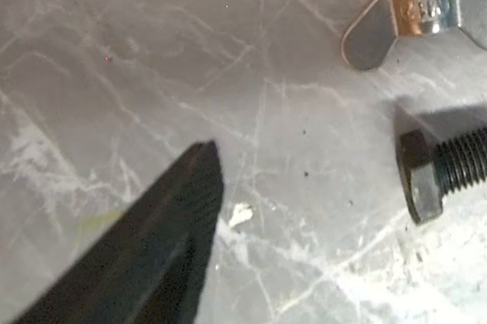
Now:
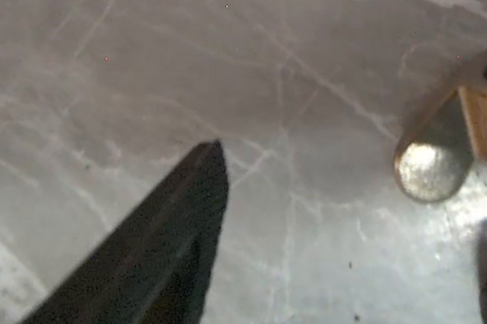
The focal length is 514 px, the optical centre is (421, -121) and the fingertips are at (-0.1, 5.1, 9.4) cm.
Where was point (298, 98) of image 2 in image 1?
[274, 7]
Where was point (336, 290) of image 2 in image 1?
[292, 152]
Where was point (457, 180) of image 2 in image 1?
[382, 54]
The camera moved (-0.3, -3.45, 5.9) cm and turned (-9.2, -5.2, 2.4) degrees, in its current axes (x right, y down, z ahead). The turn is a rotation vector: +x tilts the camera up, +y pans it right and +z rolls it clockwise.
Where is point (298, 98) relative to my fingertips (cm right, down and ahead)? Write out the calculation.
Same point in image 1: (274, 7)
Lens distortion: small
With the camera's turn undone = (274, 7) rotated by (9.2, 5.2, -2.4) degrees = (330, -75)
Shift in y = -75 - 98 = -173 px
Pixels from centre = -75 - (-121) = 46 px
Depth = (focal length * move down - pixels from centre * move ahead) / shift = (514 * (-3.45) - 46 * 5.9) / (-173) = (-1773.3 - 271.4) / (-173) = -2044.7 / (-173) = 11.8 cm
Right of the camera ~ -2.8 cm
Down from the camera ~ 4.7 cm
From the fingertips = (right, down, depth) - fingertips = (-2.8, 4.7, 11.8) - (-0.1, 5.1, 9.4) = (-2.7, -0.4, 2.4) cm
Is that point where the fingertips would close? no
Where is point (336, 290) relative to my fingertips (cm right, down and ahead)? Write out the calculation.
Same point in image 1: (292, 152)
Lens distortion: small
With the camera's turn undone = (292, 152) rotated by (9.2, 5.2, -2.4) degrees = (356, 54)
Shift in y = 54 - 290 = -236 px
Pixels from centre = 54 - (-121) = 175 px
Depth = (focal length * move down - pixels from centre * move ahead) / shift = (514 * (-3.45) - 175 * 5.9) / (-236) = (-1773.3 - 1032.5) / (-236) = -2805.8 / (-236) = 11.9 cm
Right of the camera ~ -2.0 cm
Down from the camera ~ 8.9 cm
From the fingertips = (right, down, depth) - fingertips = (-2.0, 8.9, 11.9) - (-0.1, 5.1, 9.4) = (-1.9, 3.8, 2.5) cm
Is that point where the fingertips would close? no
